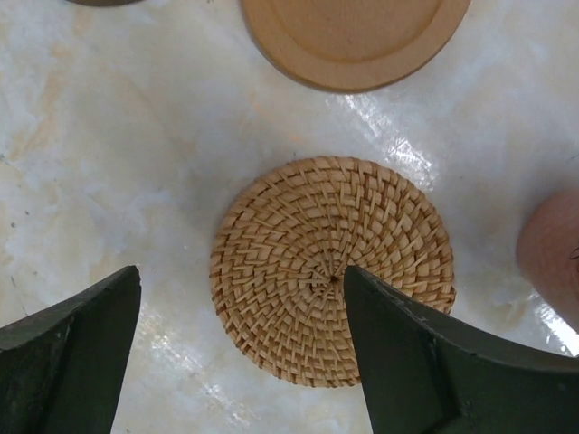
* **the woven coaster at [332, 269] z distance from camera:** 17.4 centimetres
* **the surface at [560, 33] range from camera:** 16.0 centimetres
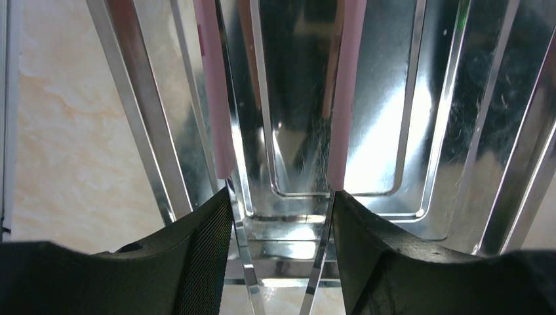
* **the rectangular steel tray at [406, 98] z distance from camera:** 16.6 centimetres
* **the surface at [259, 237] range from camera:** 22.9 centimetres
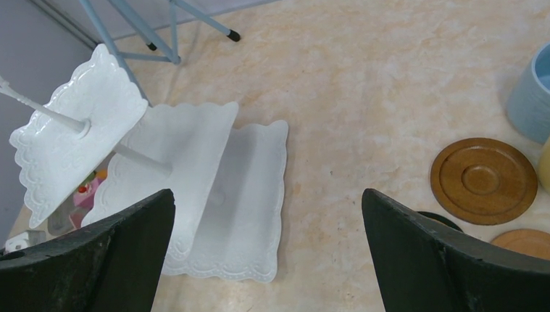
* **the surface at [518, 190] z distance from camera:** 35.7 centimetres
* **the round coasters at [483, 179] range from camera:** 37.6 centimetres
